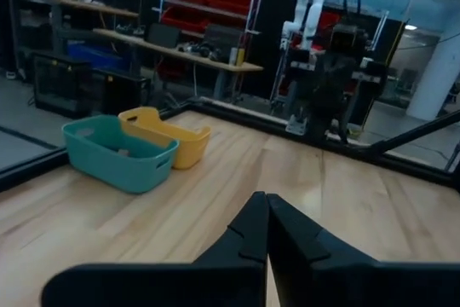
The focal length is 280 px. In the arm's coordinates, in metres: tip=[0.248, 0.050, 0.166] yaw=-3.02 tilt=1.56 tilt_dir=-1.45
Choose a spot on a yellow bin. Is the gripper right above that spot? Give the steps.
Yellow bin: pixel (188, 152)
Spot straight below the gripper: below the picture
Error right in the picture ≈ -0.072 m
Error up in the picture ≈ 0.339 m
Picture right, in the arm's axes = (cos(yaw), sin(yaw)) = (cos(-3.02), sin(-3.02)) = (-0.993, -0.121)
Picture up, in the arm's axes = (-sin(yaw), cos(yaw)) = (0.121, -0.993)
Move = error right × picture right + error up × picture up = -0.072 × (-0.993, -0.121) + 0.339 × (0.121, -0.993) = (0.113, -0.328) m
New position = tip + move = (0.248, 0.050) + (0.113, -0.328) = (0.361, -0.278) m
Distance to move = √(0.113² + (-0.328)²) = 0.347 m
Lined up (within 0.02 m)? 0.347 ≥ 0.02, so no
